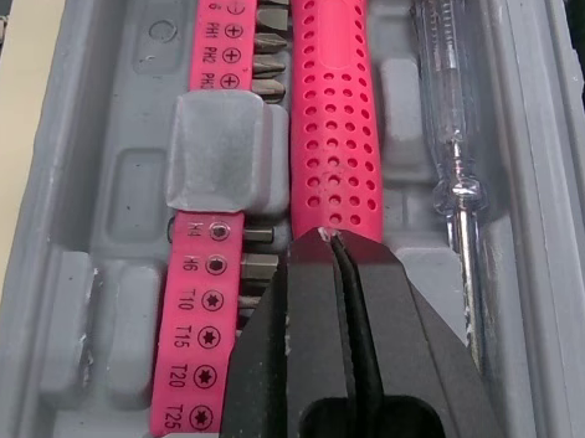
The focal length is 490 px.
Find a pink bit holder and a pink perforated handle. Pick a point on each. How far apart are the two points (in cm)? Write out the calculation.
Pink bit holder: at (219, 31), depth ≈ 12.8 cm
Pink perforated handle: at (329, 116), depth ≈ 11.6 cm
Gap across the image ≈ 3.8 cm
Depth gap = 12.8 - 11.6 = 1.2 cm
Total distance = sqrt(gap across the image^2 + depth gap^2) = sqrt(3.8^2 + 1.2^2) = 4.0 cm
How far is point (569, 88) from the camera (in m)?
0.118
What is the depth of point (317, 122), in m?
0.116
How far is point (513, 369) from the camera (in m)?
0.099
